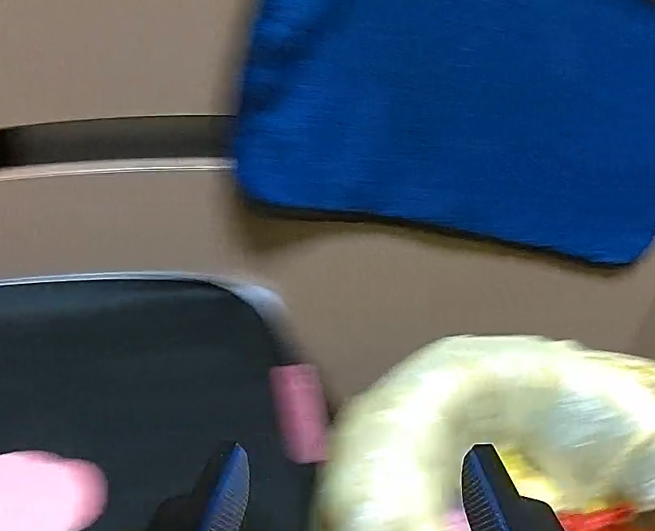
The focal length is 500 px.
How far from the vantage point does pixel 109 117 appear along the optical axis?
0.25 m

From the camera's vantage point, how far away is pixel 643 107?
0.969 feet

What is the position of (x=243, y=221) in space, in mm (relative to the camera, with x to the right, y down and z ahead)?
(-50, -27, 297)

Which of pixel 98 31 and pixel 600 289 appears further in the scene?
pixel 600 289

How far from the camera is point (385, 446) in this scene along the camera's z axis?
222 mm

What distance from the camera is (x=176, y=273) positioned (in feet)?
1.00

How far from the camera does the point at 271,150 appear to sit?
26.4cm

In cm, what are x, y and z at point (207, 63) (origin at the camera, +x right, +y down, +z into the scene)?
(-6.3, -10.7, 24.2)

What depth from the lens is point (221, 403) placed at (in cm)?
25.0

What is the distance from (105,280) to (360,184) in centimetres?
17.0

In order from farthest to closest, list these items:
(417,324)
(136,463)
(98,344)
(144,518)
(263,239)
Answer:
(417,324)
(263,239)
(98,344)
(136,463)
(144,518)

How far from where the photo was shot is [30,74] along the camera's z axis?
221 millimetres

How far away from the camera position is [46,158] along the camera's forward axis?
255 mm

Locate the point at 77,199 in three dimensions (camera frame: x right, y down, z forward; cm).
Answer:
(-14.6, -4.2, 26.6)

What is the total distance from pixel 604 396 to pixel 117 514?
293 mm

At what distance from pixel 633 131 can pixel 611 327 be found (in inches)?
8.22

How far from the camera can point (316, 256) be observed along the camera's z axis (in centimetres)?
31.9

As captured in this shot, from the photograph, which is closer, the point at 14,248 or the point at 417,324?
the point at 14,248

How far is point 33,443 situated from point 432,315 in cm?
28.1

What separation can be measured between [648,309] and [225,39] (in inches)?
17.81

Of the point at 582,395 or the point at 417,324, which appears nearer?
the point at 582,395

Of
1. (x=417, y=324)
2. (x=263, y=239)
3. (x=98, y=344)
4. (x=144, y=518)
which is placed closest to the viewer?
(x=144, y=518)

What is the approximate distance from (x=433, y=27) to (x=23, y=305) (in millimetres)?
293
